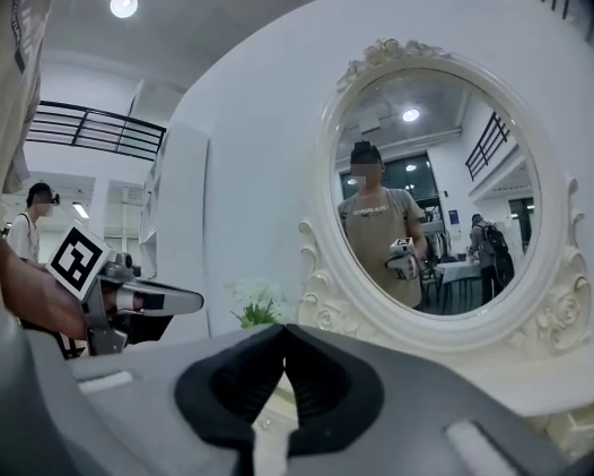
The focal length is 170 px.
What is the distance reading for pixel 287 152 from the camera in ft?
1.752

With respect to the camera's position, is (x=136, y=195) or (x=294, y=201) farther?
(x=136, y=195)

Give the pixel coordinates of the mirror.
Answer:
[437, 206]

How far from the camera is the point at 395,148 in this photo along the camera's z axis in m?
0.348

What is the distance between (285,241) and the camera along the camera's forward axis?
1.703ft

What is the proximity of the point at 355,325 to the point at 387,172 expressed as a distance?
1.140ft

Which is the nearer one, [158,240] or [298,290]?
[298,290]

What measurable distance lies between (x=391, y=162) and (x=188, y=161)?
102.9 centimetres

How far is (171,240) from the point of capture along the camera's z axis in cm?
73.9

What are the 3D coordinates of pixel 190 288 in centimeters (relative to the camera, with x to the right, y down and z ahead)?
(-56.2, 27.0, 78.6)

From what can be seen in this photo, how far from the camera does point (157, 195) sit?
881 millimetres

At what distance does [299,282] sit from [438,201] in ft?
1.287

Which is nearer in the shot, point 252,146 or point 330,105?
point 330,105

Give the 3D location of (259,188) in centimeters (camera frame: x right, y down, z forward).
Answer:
(-13.9, -18.5, 60.9)

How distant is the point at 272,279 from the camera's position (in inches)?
21.38

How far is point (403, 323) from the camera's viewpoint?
0.892 ft

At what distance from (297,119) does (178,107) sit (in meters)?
3.003

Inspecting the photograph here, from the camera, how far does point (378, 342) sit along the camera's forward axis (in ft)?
1.006
